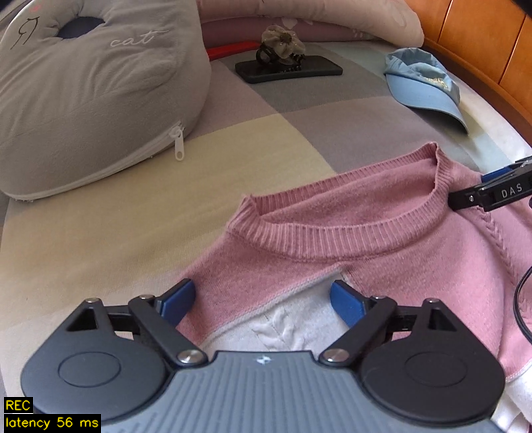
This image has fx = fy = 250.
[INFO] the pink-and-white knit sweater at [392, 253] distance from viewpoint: 6.3 inches
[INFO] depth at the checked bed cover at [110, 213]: 6.8 inches
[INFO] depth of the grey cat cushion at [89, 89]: 6.0 inches
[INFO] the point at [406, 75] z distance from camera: 12.0 inches
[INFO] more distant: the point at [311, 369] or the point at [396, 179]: the point at [396, 179]
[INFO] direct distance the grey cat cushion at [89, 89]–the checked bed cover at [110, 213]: 4.5 inches
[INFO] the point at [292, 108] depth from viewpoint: 10.2 inches
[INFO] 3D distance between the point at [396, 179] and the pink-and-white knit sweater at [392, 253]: 2.8 inches
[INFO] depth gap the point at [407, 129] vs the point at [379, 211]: 2.9 inches
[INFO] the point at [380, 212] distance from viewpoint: 7.2 inches
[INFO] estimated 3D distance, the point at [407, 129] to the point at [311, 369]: 12.0 inches
